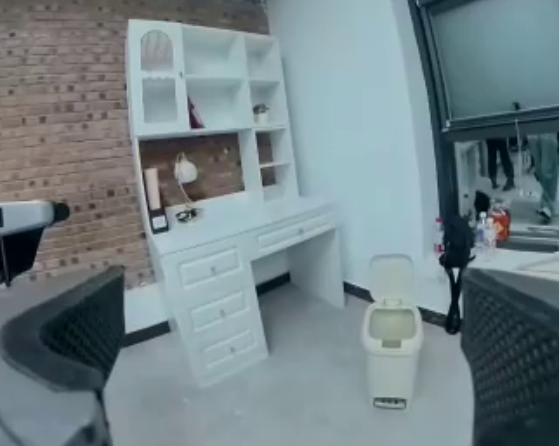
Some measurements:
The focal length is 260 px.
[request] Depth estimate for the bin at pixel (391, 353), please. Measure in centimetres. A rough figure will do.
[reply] 87 centimetres
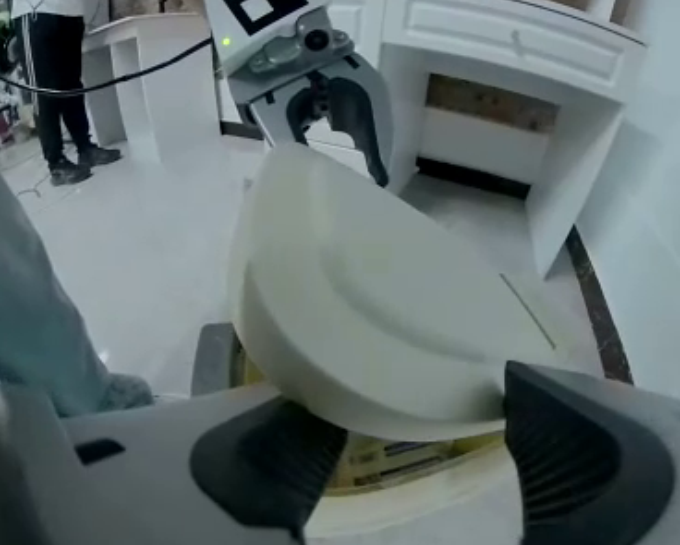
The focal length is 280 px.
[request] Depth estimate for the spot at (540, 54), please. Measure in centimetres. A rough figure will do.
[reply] 37 centimetres
